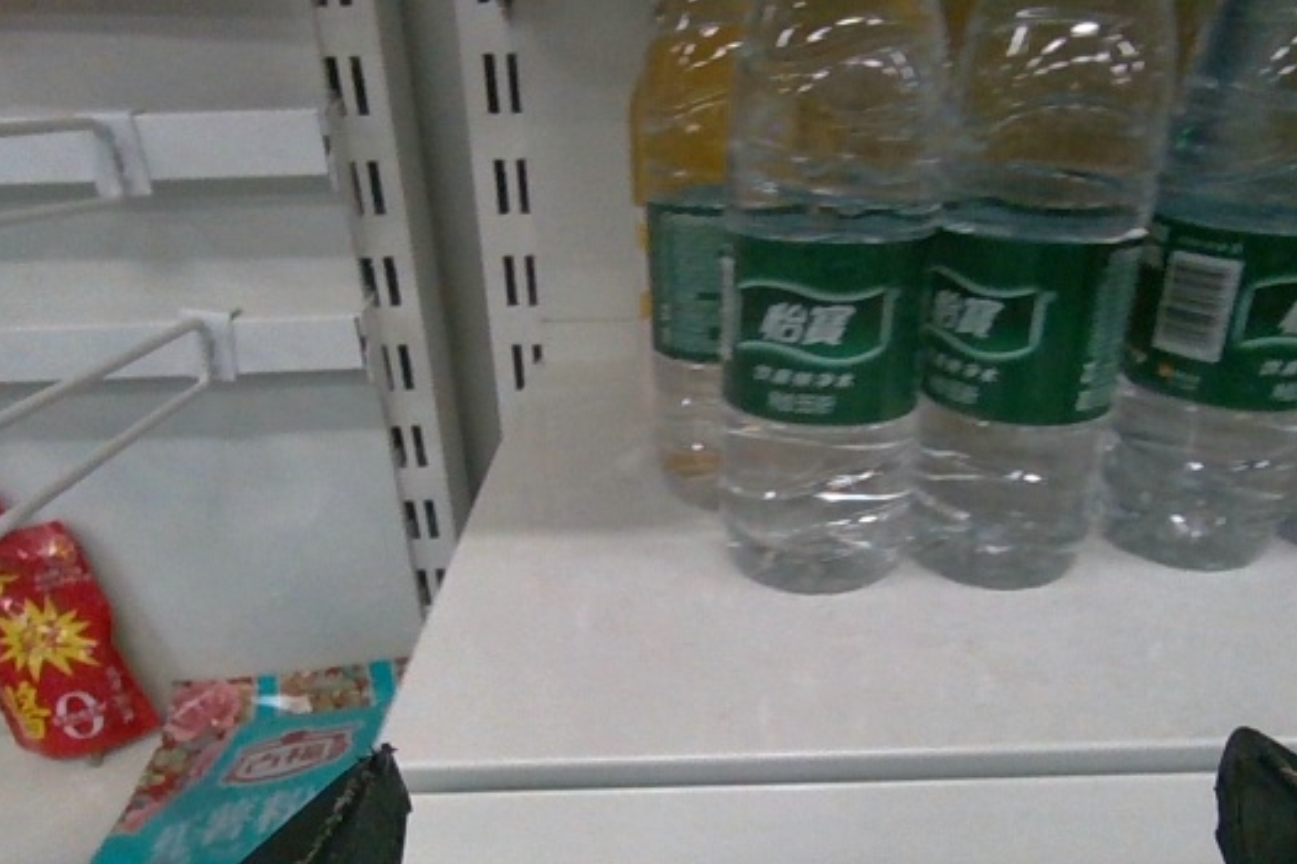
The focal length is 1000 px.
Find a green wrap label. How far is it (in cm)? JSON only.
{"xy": [1025, 316], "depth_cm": 28.6}
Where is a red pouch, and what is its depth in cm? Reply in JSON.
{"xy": [30, 599], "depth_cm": 58.8}
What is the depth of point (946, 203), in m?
0.284
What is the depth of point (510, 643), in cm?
31.4
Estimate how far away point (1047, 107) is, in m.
0.263
